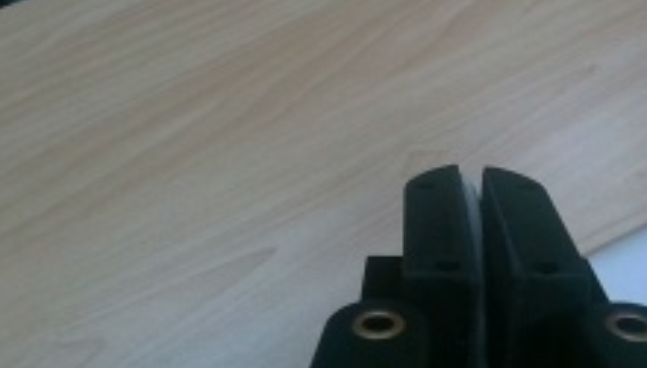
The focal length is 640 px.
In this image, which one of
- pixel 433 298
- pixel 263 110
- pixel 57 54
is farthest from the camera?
pixel 57 54

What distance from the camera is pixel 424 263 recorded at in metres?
0.081

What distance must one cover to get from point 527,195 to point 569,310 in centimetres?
2.6

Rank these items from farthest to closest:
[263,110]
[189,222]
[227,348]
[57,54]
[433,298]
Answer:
[57,54], [263,110], [189,222], [227,348], [433,298]

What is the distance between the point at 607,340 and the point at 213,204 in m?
0.231

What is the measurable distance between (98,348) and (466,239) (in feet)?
0.678

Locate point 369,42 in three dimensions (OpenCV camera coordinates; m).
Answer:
(0.024, -0.071, 0.318)

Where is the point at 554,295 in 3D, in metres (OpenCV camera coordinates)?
(0.027, 0.013, 0.072)

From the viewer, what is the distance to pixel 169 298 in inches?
10.34

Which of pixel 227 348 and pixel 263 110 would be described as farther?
pixel 263 110

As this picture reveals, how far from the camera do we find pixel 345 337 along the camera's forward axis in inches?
2.73

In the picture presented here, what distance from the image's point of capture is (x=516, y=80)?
11.69 inches

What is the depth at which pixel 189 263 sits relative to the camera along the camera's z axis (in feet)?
0.883

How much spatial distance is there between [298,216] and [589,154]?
0.431ft

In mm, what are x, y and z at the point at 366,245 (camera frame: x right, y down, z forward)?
(18, 25, 264)

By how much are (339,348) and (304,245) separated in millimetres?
200

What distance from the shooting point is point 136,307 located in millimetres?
262

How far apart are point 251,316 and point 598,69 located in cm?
19.7

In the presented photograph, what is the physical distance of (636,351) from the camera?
0.200 ft

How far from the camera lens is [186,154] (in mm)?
296

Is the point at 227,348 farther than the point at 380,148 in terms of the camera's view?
No

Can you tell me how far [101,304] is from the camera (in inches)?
10.44
